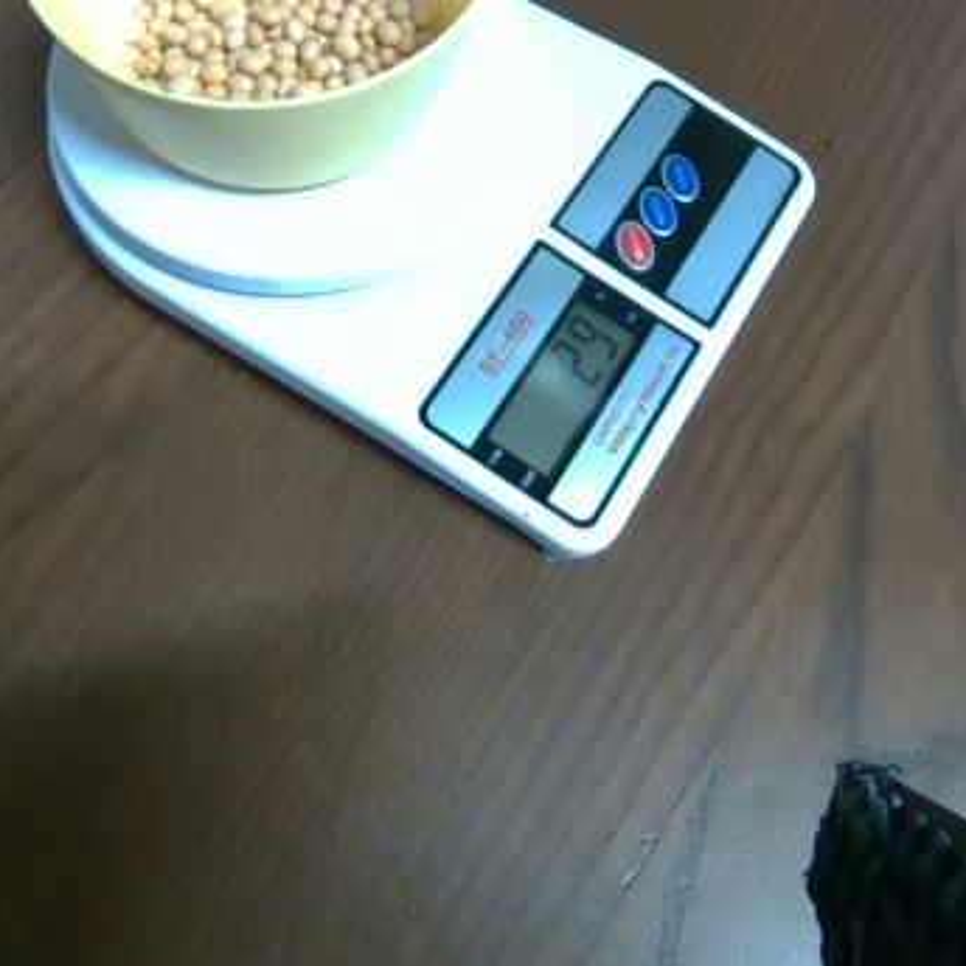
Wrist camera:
What distance along the pointing axis separates the jaws from the bowl near x=256, y=127 (m)? Number only.
Answer:
0.15
What vertical offset, in the gripper frame, lies between the scale near x=422, y=313 and the gripper's approach axis (m)? Number only. Count up as positive.
Answer:
+0.01
Compute the distance along the gripper's forward axis from the finger tips to the scale near x=422, y=313. [m] Number only.
Answer:
0.18
My camera shows the bowl near x=256, y=127; should I move up or down in this frame to point straight at it?
Answer:
up
The gripper needs to line up with the bowl near x=256, y=127; what side-to-side move does that take (m)? Number only. Count right as positive.
Answer:
-0.03
